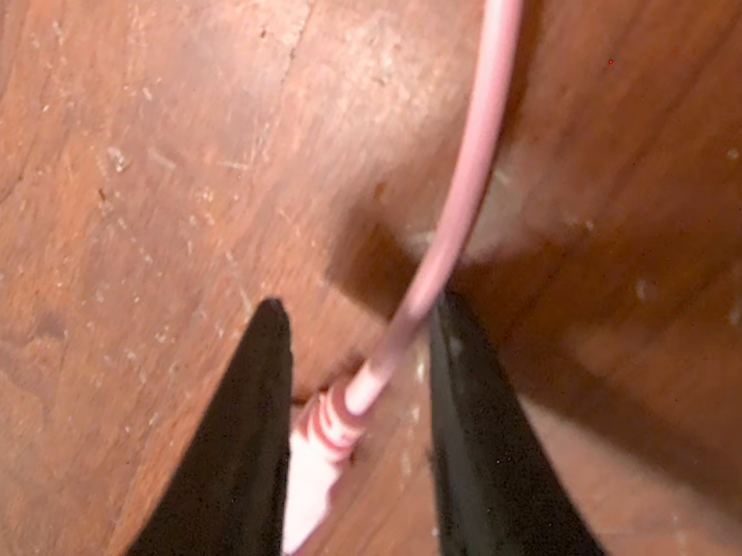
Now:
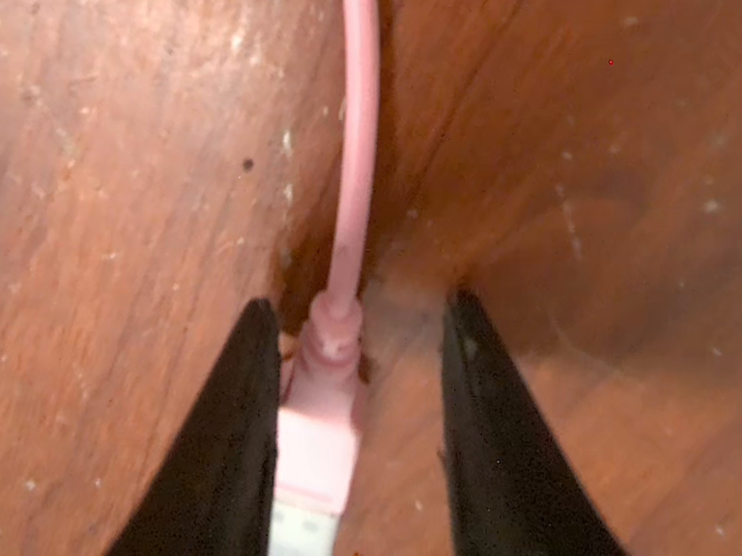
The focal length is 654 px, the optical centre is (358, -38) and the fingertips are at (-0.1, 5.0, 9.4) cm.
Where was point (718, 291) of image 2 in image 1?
out of view
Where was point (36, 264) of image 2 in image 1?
[207, 384]
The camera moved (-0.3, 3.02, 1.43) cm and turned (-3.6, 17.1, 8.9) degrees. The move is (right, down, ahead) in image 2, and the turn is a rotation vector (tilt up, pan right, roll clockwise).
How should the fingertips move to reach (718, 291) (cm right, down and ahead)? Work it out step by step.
In image 1: out of view, so can't triangulate
Depth ~ 8.7 cm
Right of the camera ~ 4.8 cm
Down from the camera ~ 4.1 cm
Offset = (right, down, depth) - fingertips = (4.8, 4.1, 8.7) - (-0.1, 5.0, 9.4) = (4.9, -0.9, -0.7) cm
Between the fingers? maybe
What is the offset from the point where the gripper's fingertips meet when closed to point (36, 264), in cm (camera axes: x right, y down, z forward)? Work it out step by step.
In image 1: (207, 384)
Lens distortion: small
With the camera's turn undone = (207, 384) rotated by (3.6, -17.1, -8.9) degrees = (64, 403)
Shift in y = 403 - 264 = 139 px
Pixels from centre = 403 - (-38) = 441 px
Depth = (focal length * move down - pixels from centre * move ahead) / shift = (654 * 3.02 - 441 * 1.43) / 139 = (1975.08 - 630.63) / 139 = 1344.45 / 139 = 9.7 cm
Right of the camera ~ -4.8 cm
Down from the camera ~ 4.2 cm
Offset = (right, down, depth) - fingertips = (-4.8, 4.2, 9.7) - (-0.1, 5.0, 9.4) = (-4.7, -0.8, 0.3) cm
Between the fingers? maybe
